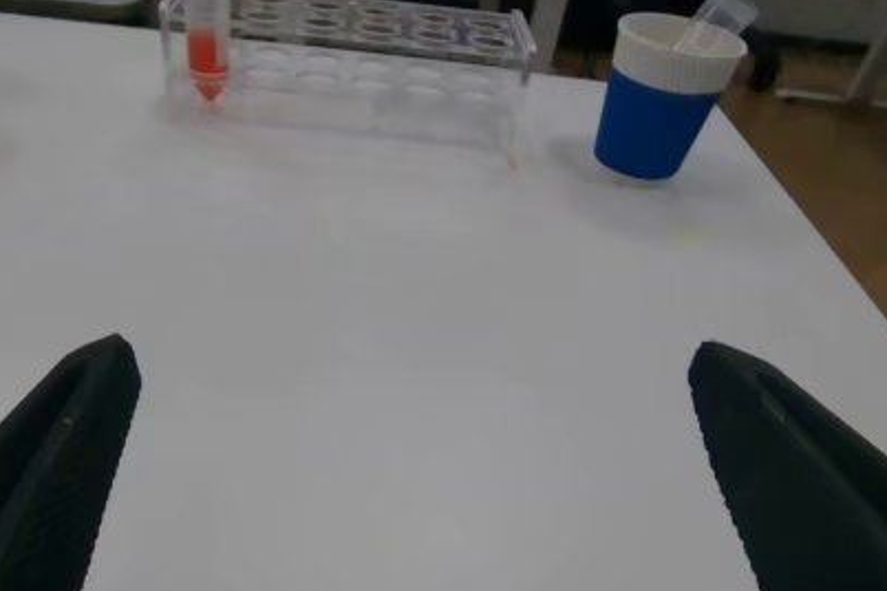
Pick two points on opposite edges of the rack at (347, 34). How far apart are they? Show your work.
True size ~ 20.1 cm
Edges: (233, 47), (526, 84)
Size in pixels = sqrt((526 - 233)**2 + (84 - 47)**2) = 295 px
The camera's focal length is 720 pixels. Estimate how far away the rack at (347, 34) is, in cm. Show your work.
Distance from the camera = focal length * true size / size in pixels = 720 * 20.1 / 295 = 49.1 cm
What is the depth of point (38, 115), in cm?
48.4
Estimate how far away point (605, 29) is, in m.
2.873
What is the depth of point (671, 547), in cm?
27.8
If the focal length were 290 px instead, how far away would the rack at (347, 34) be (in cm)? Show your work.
Distance from the camera = focal length * true size / size in pixels = 290 * 20.1 / 295 = 19.8 cm
